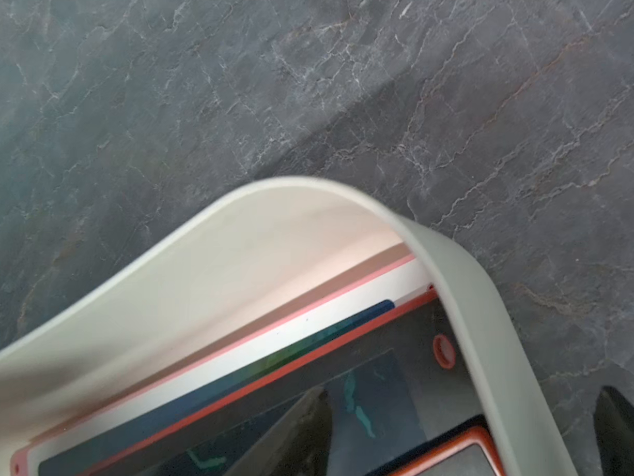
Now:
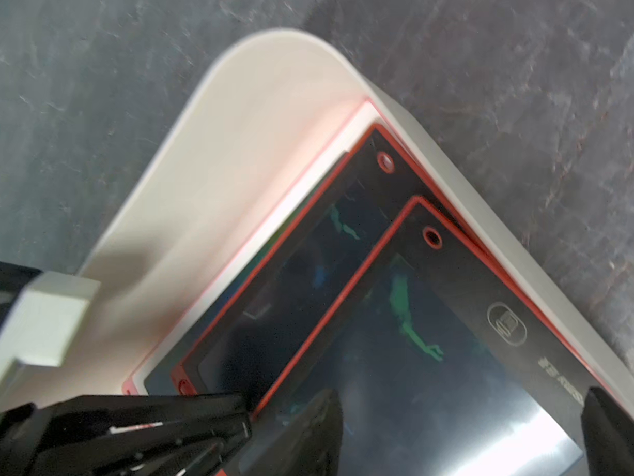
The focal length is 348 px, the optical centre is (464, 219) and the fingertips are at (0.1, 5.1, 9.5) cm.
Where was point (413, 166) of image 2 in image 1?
[475, 391]
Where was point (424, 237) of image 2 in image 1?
out of view
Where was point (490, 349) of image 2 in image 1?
out of view
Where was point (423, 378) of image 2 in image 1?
out of view
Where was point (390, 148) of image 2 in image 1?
[453, 338]
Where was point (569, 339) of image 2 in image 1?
out of view
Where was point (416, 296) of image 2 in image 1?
out of view
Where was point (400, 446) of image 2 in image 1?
out of view
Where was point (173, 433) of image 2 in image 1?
out of view
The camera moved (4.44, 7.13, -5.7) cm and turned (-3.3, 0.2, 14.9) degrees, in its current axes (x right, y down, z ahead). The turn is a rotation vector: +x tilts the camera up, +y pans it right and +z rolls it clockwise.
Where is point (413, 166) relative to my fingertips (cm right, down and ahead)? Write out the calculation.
Match in image 1: (475, 391)
Lens distortion: small
Corrected for the turn = (475, 391) rotated by (3.3, -0.2, -14.9) degrees = (514, 359)
Disparity in y = 359 − 166 = 193 px
Pixels from centre = 359 − 219 = 140 px
Depth = (focal length × move down − pixels from centre × move ahead) ÷ disparity = (348 × 7.13 − 140 × (-5.7)) ÷ 193 = (2481.24 − (-798)) ÷ 193 = 3279.24 ÷ 193 = 17.0 cm
Right of the camera ≈ -2.5 cm
Down from the camera ≈ -2.4 cm
From the fingertips = (right, down, depth) − fingertips = (-2.5, -2.4, 17.0) − (0.1, 5.1, 9.5) = (-2.6, -7.5, 7.5) cm
Between the fingers? no
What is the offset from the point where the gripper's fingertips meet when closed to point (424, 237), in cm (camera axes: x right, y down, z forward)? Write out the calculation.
Match in image 1: out of view, so can't triangulate
Depth ≈ 17.5 cm
Right of the camera = (x − centre x) × depth ÷ focal length = (424 − 464) × 17.5 ÷ 348 = -2.0 cm
Down from the camera = (y − centre y) × depth ÷ focal length = (237 − 219) × 17.5 ÷ 348 = 0.9 cm
From the fingertips = (right, down, depth) − fingertips = (-2.0, 0.9, 17.5) − (0.1, 5.1, 9.5) = (-2.1, -4.2, 8.0) cm
Between the fingers? no
